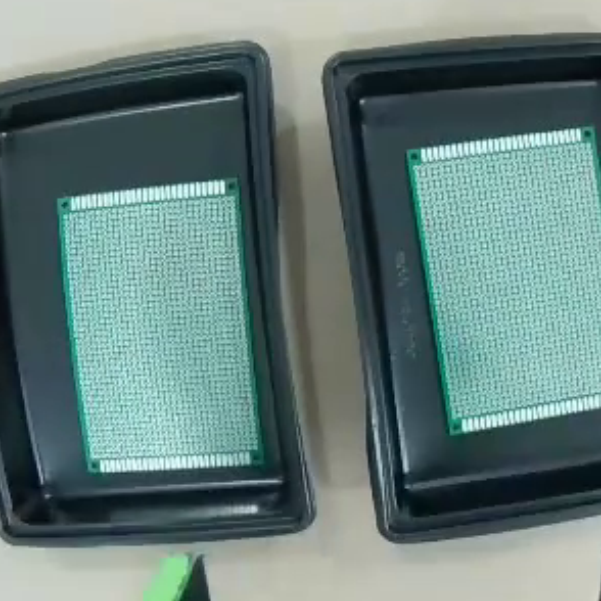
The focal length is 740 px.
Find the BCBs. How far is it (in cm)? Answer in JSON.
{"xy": [518, 276], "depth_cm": 30.2}
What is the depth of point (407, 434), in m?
0.308
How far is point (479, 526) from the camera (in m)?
0.293
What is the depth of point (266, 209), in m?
0.267
